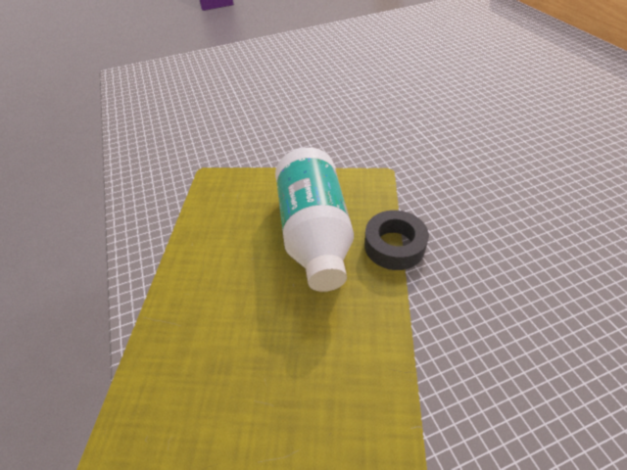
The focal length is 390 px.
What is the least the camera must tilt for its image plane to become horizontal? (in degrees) 41
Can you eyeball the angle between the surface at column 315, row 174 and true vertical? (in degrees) 77
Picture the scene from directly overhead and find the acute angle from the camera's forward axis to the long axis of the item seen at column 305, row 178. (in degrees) 5
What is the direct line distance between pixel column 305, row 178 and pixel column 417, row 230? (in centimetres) 11
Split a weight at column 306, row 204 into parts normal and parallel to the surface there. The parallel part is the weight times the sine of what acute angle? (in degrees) 14
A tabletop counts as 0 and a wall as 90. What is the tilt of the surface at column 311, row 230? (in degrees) 36
